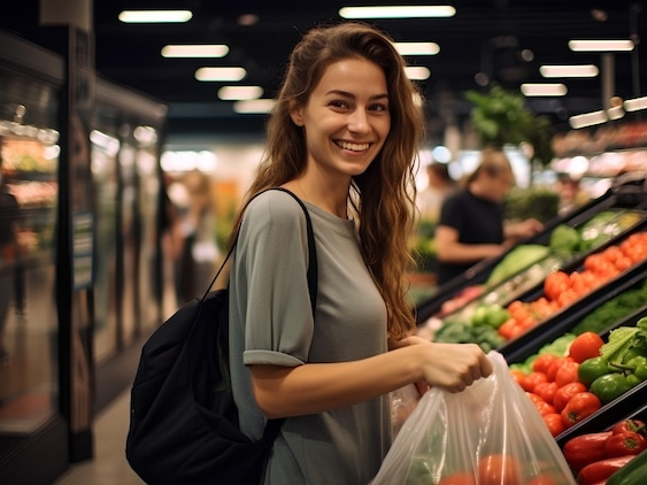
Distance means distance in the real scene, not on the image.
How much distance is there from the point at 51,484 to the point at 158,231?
528 cm

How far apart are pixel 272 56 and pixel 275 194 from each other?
63.3ft

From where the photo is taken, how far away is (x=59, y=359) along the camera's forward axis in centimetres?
602

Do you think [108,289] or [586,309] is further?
[108,289]

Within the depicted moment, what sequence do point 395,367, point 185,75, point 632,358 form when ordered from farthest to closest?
point 185,75
point 632,358
point 395,367

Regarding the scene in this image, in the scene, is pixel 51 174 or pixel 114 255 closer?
pixel 51 174

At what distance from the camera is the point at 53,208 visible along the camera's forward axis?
237 inches

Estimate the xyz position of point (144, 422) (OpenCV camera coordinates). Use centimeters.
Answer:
(-35, 35, 192)

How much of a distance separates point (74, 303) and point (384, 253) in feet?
13.7

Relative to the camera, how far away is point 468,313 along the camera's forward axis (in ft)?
17.1

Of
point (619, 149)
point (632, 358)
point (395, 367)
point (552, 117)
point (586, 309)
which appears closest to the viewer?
point (395, 367)

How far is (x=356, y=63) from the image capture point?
6.50 feet

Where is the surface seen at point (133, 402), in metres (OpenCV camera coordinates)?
(-0.38, 0.32, 1.95)

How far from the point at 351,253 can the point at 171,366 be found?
16.8 inches

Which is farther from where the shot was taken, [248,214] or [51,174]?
[51,174]

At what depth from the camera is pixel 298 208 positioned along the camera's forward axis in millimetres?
1855

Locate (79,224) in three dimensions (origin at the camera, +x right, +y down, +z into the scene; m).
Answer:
(-1.51, -0.11, 6.11)

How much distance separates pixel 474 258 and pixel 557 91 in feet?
65.1

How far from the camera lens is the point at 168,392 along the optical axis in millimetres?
1909

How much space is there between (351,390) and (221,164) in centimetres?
3029

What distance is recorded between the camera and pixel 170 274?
16.5 metres

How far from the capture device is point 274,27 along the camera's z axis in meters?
15.9

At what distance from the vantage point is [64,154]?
6.05m
